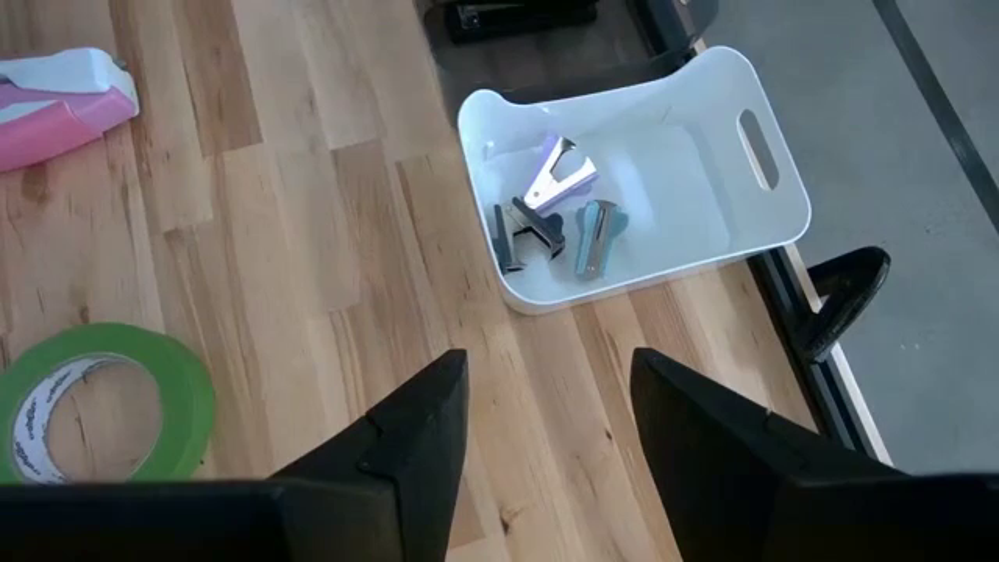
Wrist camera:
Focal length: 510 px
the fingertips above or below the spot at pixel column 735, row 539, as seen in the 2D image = Above.
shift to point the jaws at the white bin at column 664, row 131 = 11.0 centimetres to the right / 2.7 centimetres up.
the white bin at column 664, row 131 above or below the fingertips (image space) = Above.
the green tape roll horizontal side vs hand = Left.
